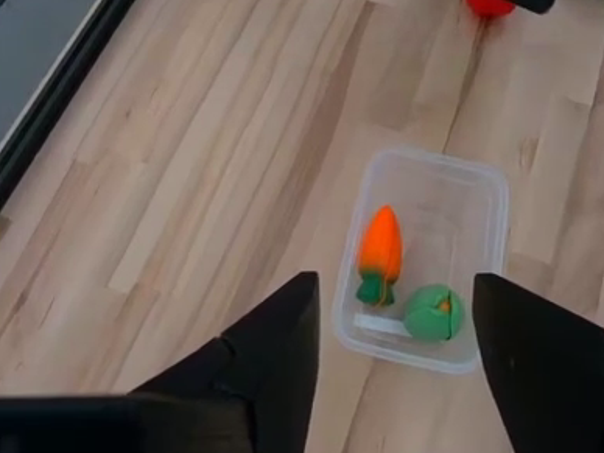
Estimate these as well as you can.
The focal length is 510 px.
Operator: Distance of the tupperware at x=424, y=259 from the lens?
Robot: 47.8 centimeters.
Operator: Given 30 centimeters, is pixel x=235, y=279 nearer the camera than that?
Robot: No.
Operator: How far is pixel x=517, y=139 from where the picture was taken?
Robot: 51.0 centimeters.
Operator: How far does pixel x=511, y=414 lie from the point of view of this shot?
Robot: 8.6 centimeters.
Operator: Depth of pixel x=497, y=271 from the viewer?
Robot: 38.7 centimeters.
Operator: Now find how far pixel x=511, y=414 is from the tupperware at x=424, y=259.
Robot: 40.1 centimeters.
